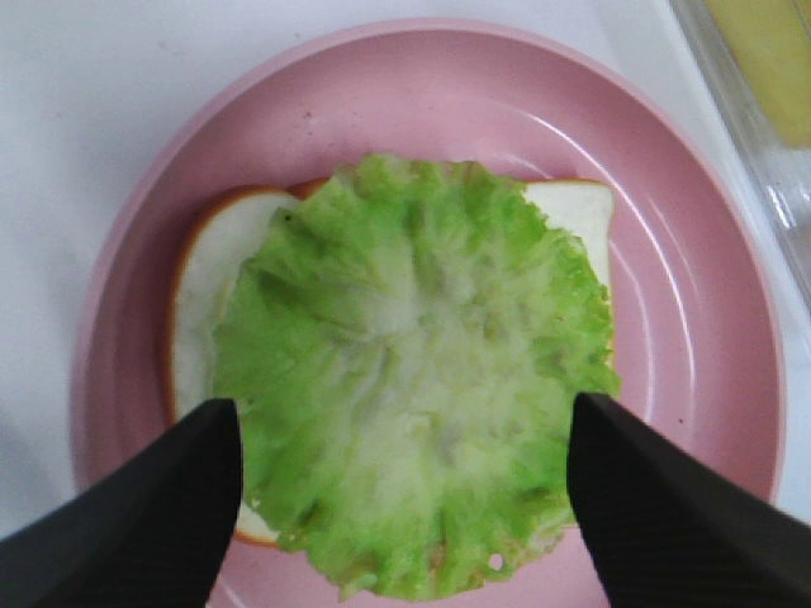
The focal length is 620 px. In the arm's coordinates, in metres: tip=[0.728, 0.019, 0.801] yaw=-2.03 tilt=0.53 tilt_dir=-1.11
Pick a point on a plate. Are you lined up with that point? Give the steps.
Plate: pixel (437, 89)
Where the gripper would land: (344, 407)
Gap right in the image ~ 0.032 m
Gap up in the image ~ 0.092 m
Image right, in the arm's axes = (cos(yaw), sin(yaw)) = (cos(-2.03), sin(-2.03)) = (-0.443, -0.896)
Image up, in the arm's axes = (-sin(yaw), cos(yaw)) = (0.896, -0.443)
Move = gap right * image right + gap up * image up = 0.032 * (-0.443, -0.896) + 0.092 * (0.896, -0.443) = (0.068, -0.069) m
Goal = tip + move = (0.728, 0.019) + (0.068, -0.069) = (0.796, -0.050) m
Distance to move = sqrt(0.068**2 + (-0.069)**2) = 0.097 m
Lined up (within 0.02 m)? 0.097 >= 0.02, so no
